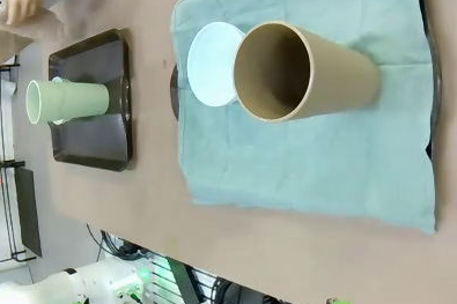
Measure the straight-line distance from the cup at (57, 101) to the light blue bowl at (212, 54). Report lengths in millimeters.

roughly 364 millimeters

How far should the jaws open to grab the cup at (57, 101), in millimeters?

roughly 77 millimeters

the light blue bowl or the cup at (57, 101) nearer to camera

the light blue bowl

